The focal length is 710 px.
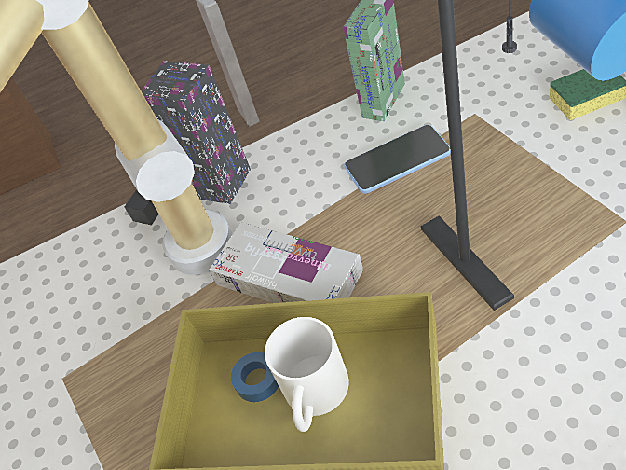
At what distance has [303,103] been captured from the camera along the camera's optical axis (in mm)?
2365

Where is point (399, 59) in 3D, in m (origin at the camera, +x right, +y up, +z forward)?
(0.135, 0.275, 1.107)

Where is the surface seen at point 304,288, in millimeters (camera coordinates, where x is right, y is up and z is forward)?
(-11, -67, 892)

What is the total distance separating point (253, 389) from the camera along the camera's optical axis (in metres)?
0.835

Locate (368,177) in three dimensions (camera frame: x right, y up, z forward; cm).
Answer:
(8.1, 8.3, 102.8)

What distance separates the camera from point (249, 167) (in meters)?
1.097

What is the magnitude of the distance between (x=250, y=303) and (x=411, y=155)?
32.3 centimetres

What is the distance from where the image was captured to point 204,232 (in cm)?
96.7

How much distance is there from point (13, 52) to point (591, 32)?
54.3 centimetres

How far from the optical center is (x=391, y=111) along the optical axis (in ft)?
3.674

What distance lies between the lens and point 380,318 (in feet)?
2.774

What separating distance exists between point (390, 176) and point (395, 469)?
453 mm

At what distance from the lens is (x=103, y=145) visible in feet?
8.017

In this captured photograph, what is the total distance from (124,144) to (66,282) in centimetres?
30.7

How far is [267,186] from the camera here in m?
1.072

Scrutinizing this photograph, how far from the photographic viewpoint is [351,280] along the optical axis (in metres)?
0.907

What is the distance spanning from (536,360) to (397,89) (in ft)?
1.673

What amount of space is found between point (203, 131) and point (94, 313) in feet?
0.957
